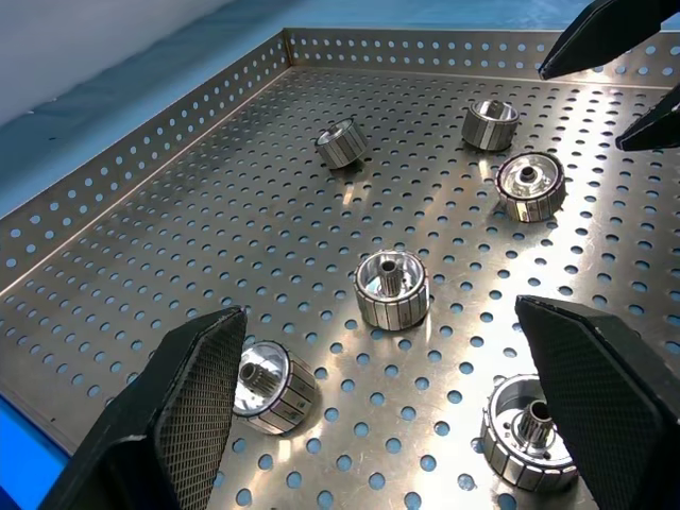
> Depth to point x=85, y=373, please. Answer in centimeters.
22.3 centimeters.
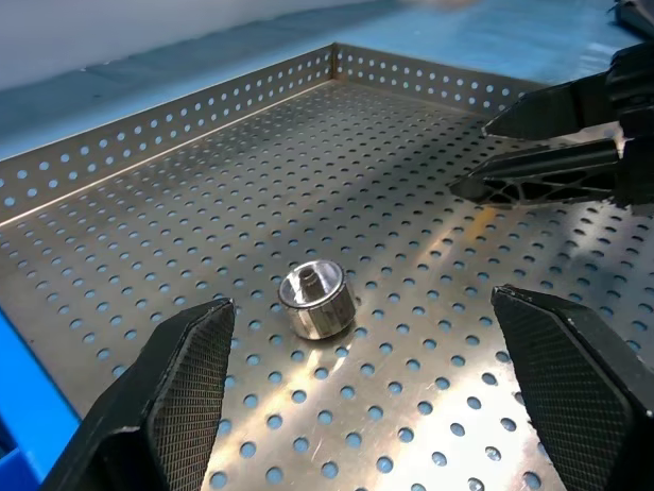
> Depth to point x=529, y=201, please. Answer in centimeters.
19.7 centimeters.
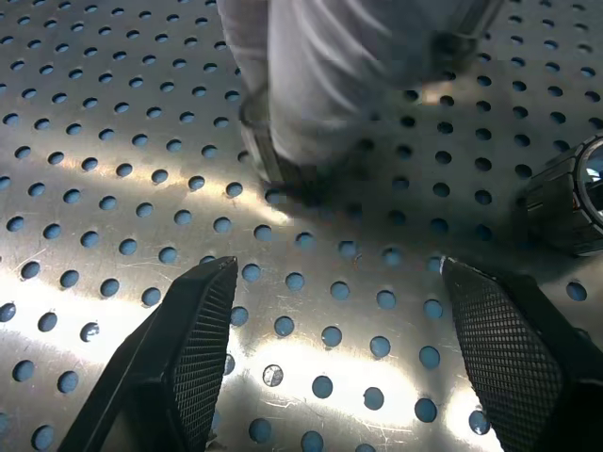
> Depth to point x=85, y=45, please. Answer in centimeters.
21.3 centimeters.
